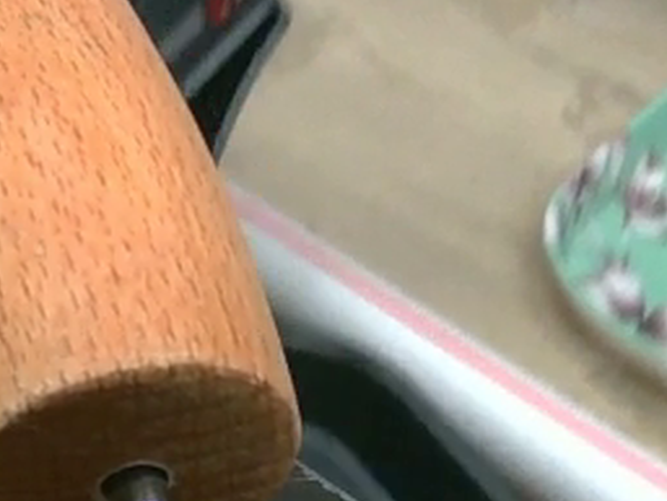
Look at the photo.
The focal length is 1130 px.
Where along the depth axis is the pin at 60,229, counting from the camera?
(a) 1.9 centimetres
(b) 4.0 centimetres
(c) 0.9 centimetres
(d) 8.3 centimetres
(d) 8.3 centimetres
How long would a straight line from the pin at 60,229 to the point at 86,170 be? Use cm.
0.7 centimetres
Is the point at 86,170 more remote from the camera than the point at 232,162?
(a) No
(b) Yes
(a) No
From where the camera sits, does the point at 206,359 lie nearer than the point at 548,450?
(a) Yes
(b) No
(a) Yes
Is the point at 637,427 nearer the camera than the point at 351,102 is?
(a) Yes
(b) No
(a) Yes
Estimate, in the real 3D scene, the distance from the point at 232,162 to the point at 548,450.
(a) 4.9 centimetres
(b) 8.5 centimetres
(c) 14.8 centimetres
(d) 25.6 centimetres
(c) 14.8 centimetres
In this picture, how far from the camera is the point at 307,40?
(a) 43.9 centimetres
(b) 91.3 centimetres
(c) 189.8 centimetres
(a) 43.9 centimetres
